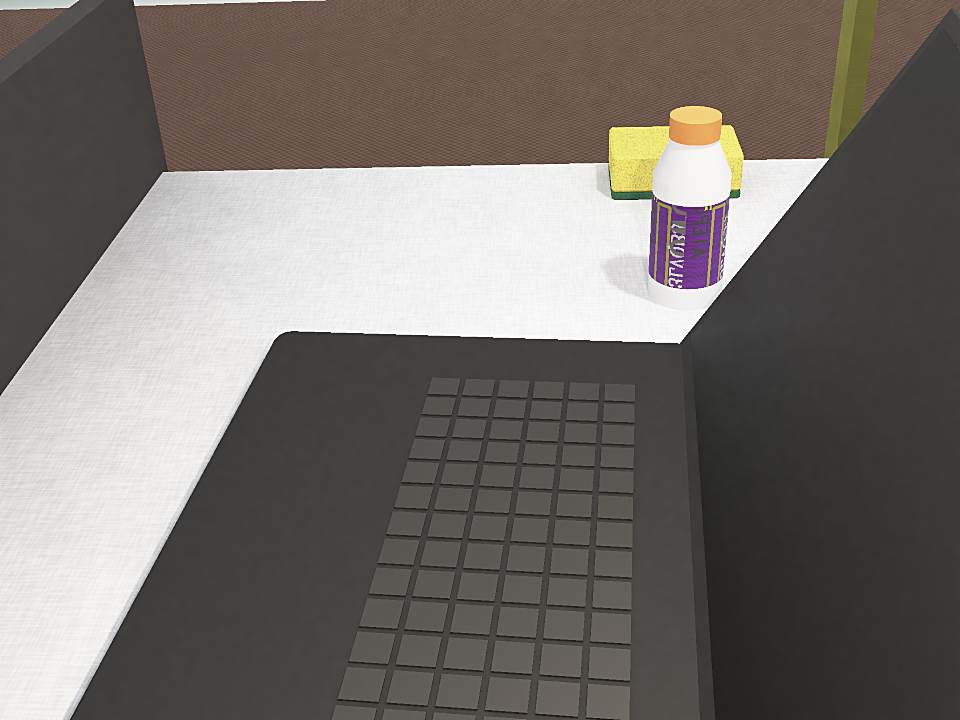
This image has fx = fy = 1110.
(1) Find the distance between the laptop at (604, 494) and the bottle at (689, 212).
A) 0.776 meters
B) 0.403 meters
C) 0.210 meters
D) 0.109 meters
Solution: C) 0.210 meters
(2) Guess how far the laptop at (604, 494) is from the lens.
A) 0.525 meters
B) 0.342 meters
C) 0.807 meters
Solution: A) 0.525 meters
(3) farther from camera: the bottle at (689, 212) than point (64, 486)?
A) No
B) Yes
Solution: B) Yes
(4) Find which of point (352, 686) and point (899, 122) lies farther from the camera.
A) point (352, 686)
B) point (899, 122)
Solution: B) point (899, 122)
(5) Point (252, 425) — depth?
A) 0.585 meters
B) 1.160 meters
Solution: A) 0.585 meters
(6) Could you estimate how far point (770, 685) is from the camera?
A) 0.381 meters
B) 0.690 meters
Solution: A) 0.381 meters
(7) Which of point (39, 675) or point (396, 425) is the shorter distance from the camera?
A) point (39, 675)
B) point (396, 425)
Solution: A) point (39, 675)
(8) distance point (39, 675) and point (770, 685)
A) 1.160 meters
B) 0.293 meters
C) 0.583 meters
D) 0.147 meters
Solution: B) 0.293 meters
